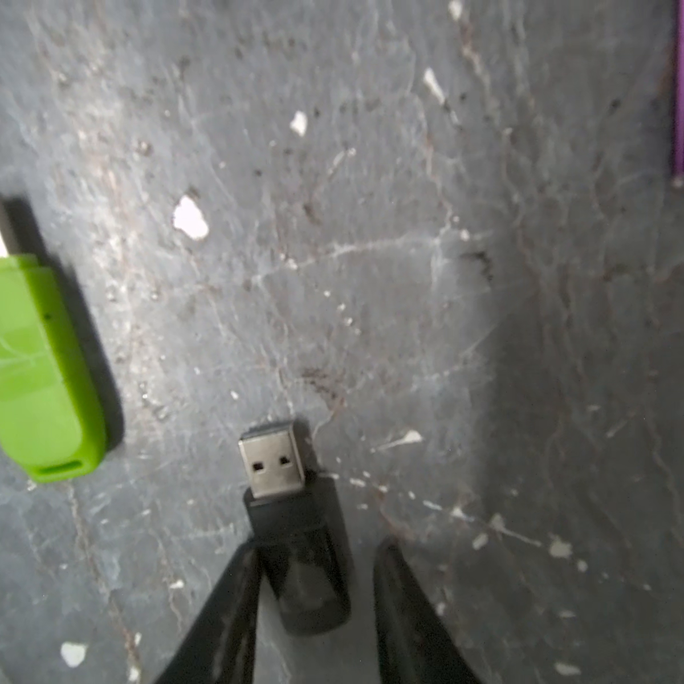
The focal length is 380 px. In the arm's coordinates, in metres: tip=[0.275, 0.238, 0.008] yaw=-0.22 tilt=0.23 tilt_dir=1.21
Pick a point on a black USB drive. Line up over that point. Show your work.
Black USB drive: at (291, 535)
Where the gripper would land: (327, 562)
Gap right in the picture ~ -0.008 m
Gap up in the picture ~ 0.010 m
Picture right, in the arm's axes = (cos(yaw), sin(yaw)) = (cos(-0.22), sin(-0.22)) = (0.976, -0.218)
Picture up, in the arm's axes = (-sin(yaw), cos(yaw)) = (0.218, 0.976)
Move = gap right * picture right + gap up * picture up = -0.008 * (0.976, -0.218) + 0.010 * (0.218, 0.976) = (-0.006, 0.012) m
Goal = tip + move = (0.275, 0.238) + (-0.006, 0.012) = (0.269, 0.250) m
Distance to move = sqrt((-0.006)**2 + 0.012**2) = 0.013 m
Lined up before the move (within 0.02 m)? 0.013 < 0.02, so yes
